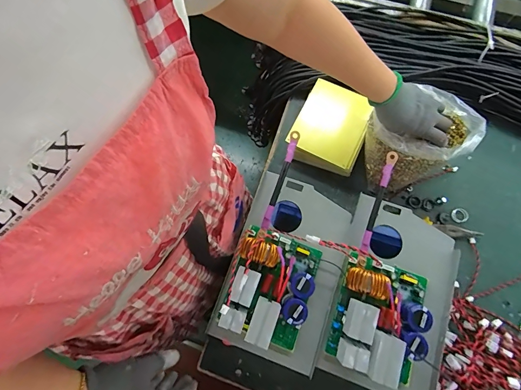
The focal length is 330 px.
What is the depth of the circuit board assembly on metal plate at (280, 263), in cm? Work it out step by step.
Opposite edges: (313, 186), (252, 354)
Real span ≈ 28.1 cm
Span in the image = sqrt((313 - 252)^2 + (354 - 186)^2) = 179 px
Distance from the camera = focal length * real span / span in the image = 330 * 28.1 / 179 = 51.8 cm
